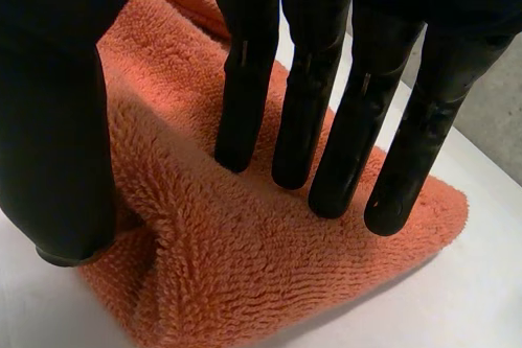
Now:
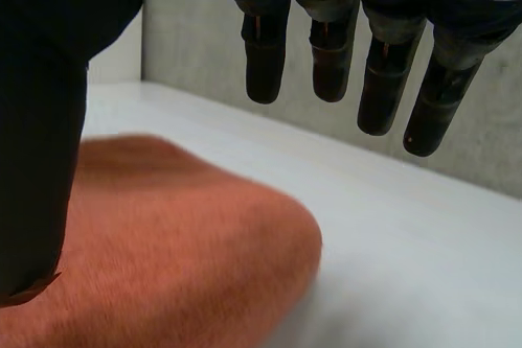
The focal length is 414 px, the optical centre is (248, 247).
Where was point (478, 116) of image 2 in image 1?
out of view
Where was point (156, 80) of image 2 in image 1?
out of view
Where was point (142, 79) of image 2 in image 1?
out of view
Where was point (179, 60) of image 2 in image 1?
out of view
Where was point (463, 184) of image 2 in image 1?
[475, 149]
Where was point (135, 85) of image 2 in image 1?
out of view
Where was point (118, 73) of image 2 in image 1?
out of view
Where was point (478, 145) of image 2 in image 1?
[507, 116]
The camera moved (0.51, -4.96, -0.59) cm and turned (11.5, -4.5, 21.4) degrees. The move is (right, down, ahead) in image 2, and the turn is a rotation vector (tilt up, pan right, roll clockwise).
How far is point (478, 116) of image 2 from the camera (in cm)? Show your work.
Match in image 1: out of view, so can't triangulate
Depth by eye ≈ 54.4 cm
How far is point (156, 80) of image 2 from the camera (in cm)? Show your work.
Match in image 1: out of view, so can't triangulate
Depth by eye ≈ 87.7 cm
